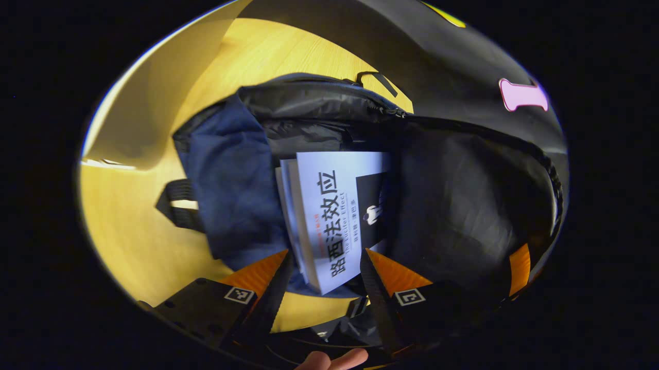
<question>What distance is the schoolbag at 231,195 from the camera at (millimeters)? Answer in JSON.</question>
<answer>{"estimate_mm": 136}</answer>
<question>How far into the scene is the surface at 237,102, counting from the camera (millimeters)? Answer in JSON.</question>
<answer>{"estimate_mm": 113}</answer>
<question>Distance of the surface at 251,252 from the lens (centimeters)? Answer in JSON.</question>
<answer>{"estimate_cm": 15.0}</answer>
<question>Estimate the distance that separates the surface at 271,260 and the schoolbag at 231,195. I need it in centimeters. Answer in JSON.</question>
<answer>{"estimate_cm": 7.8}</answer>
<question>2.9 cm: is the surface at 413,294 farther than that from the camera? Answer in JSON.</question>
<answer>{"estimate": true}</answer>
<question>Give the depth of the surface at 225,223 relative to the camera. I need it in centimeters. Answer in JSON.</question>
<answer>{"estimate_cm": 13.2}</answer>
